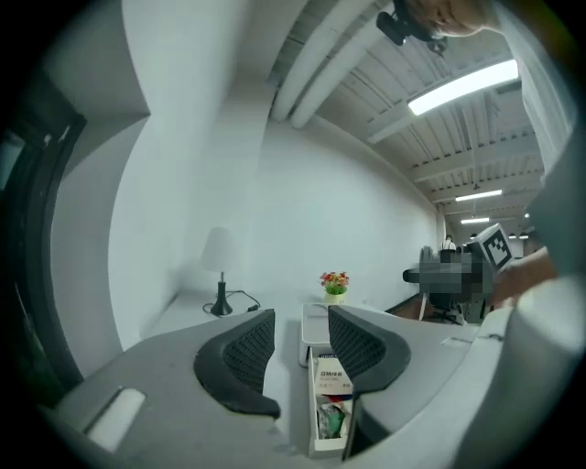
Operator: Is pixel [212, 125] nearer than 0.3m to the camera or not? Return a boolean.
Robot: false
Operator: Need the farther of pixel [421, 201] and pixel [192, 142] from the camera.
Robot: pixel [421, 201]
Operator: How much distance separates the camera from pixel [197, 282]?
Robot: 0.70m
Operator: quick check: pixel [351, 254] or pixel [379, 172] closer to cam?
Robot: pixel [351, 254]
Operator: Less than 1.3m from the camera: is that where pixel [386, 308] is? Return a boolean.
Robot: false
